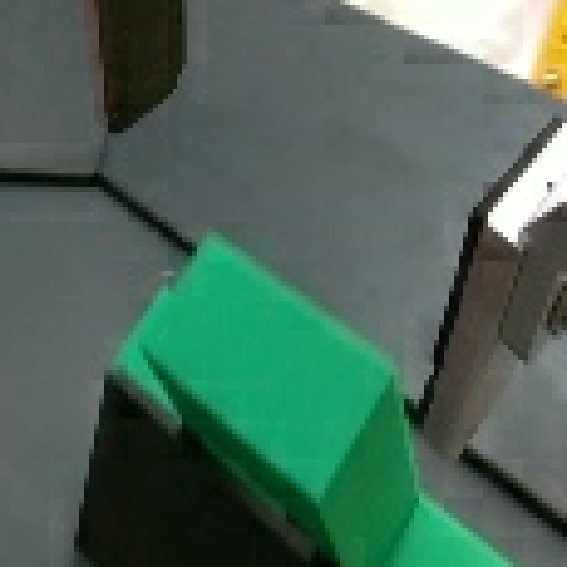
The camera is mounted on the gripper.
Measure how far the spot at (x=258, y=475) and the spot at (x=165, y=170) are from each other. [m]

It's about 0.395 metres.

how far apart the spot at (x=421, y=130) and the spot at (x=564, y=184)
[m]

approx 0.434 metres

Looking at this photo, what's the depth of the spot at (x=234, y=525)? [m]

It's about 0.208 metres away.

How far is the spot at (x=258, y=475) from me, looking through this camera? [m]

About 0.195 metres.

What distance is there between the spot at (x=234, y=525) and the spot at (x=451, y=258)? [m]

About 0.296 metres.

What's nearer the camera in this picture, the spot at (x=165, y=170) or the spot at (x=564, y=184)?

The spot at (x=564, y=184) is nearer.

